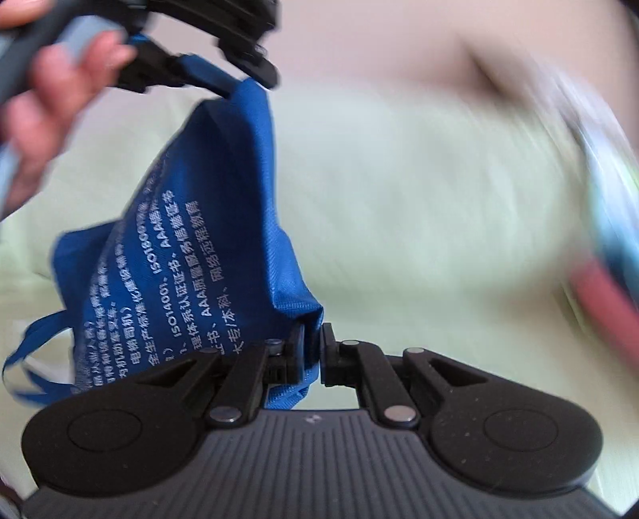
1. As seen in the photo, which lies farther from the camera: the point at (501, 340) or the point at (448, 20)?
the point at (448, 20)
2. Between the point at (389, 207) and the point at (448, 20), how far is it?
about 0.516 m
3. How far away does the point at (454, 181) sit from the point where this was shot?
about 0.488 m
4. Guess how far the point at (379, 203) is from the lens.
about 0.508 m
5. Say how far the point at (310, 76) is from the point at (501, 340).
about 0.586 m
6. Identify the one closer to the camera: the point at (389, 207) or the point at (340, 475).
the point at (340, 475)
